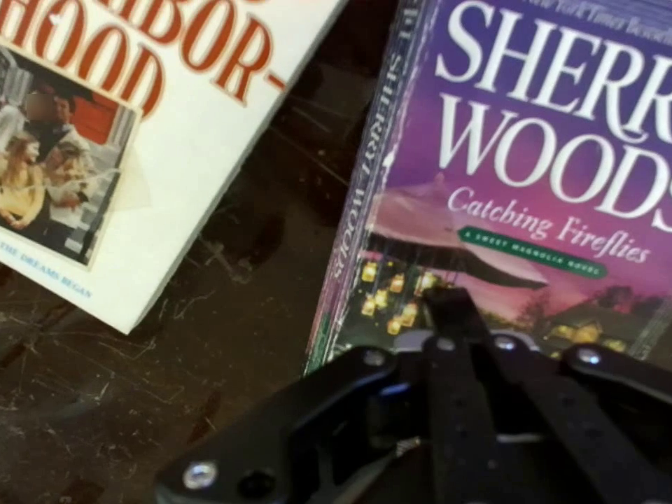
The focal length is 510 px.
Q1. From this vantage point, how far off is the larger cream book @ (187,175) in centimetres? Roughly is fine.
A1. 16 centimeters.

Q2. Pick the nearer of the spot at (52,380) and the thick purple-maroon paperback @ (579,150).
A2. The thick purple-maroon paperback @ (579,150).

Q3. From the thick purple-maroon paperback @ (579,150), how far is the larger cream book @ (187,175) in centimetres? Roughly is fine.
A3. 12 centimeters.

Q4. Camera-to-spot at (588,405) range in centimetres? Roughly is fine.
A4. 9 centimeters.

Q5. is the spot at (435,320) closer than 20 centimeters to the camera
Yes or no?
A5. Yes.

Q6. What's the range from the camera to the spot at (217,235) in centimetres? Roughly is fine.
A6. 19 centimeters.

